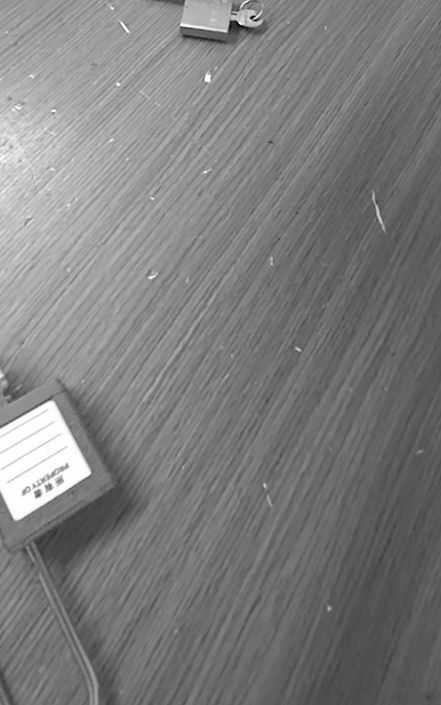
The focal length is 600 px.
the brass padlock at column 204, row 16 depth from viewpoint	314 millimeters.
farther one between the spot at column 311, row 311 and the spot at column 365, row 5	The spot at column 365, row 5.
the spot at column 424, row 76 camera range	330 millimeters.
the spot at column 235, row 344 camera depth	285 millimeters.
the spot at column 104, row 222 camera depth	292 millimeters.
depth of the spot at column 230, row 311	288 millimeters.
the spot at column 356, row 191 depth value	308 millimeters.
